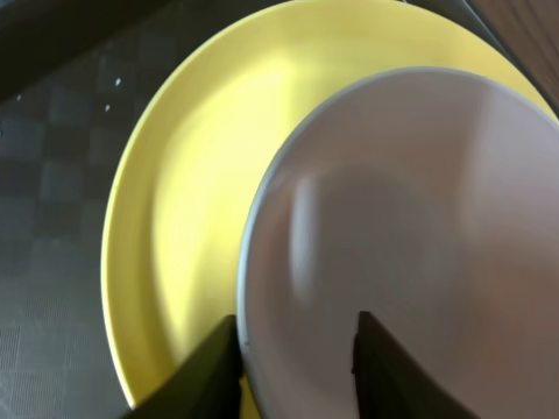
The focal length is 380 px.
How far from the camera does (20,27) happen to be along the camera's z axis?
0.116 metres

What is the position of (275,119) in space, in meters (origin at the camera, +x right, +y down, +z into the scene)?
(-0.001, -0.033, 0.138)

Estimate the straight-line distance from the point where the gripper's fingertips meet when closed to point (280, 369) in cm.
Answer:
2.2

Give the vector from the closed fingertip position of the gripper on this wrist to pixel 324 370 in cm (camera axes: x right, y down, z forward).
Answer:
(1.2, 1.7, 2.6)

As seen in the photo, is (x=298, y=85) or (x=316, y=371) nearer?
(x=316, y=371)

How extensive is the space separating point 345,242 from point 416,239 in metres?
0.027

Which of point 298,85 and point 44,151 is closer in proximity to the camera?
point 44,151

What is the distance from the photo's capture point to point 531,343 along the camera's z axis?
11.6 centimetres

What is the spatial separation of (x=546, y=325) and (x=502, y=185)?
46mm

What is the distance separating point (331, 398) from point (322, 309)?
0.028 meters

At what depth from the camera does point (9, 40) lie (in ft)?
0.377

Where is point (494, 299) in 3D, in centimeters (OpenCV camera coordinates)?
(7.3, 3.1, 12.6)

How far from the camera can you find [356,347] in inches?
3.23

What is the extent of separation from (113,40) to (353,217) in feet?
0.335

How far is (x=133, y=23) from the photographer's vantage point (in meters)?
0.132

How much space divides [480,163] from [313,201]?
2.23 inches

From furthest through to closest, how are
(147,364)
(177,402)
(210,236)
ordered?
(210,236) → (147,364) → (177,402)

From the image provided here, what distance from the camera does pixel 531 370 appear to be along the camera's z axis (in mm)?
113

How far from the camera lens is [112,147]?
0.412ft

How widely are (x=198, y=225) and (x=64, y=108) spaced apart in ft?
0.187

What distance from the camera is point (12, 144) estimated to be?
0.117 metres

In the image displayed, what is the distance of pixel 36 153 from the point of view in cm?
11.9

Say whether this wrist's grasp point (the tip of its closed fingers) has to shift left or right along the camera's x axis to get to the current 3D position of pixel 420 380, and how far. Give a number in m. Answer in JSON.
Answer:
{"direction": "right", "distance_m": 0.022}

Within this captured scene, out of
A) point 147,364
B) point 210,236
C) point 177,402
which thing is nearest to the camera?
point 177,402

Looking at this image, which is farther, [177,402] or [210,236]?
[210,236]

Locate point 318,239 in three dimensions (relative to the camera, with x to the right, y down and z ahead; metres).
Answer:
(0.013, 0.010, 0.126)

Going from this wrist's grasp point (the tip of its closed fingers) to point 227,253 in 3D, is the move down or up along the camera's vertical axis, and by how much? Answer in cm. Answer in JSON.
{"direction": "up", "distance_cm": 2.0}
